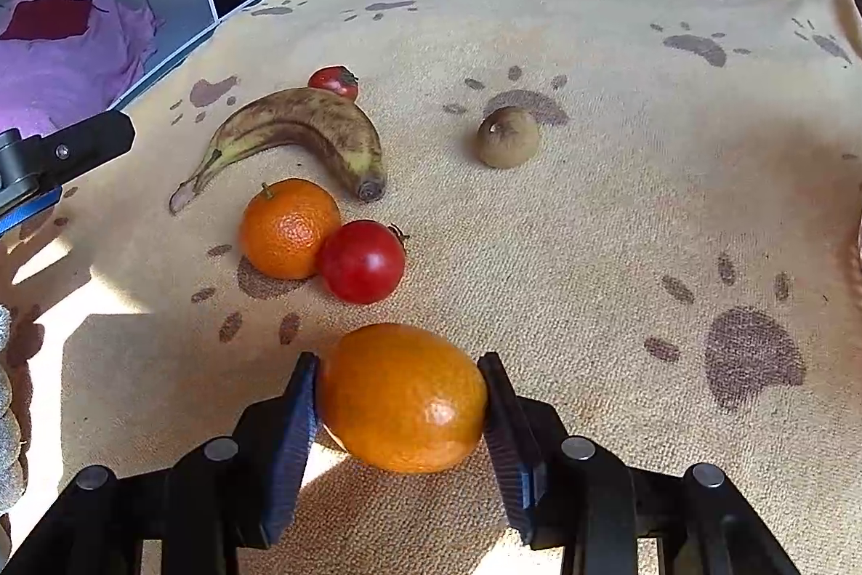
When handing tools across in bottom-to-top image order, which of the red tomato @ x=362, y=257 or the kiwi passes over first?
the red tomato
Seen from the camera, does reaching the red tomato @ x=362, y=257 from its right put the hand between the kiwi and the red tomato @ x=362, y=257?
yes
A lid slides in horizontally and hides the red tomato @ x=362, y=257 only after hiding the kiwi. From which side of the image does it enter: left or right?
right
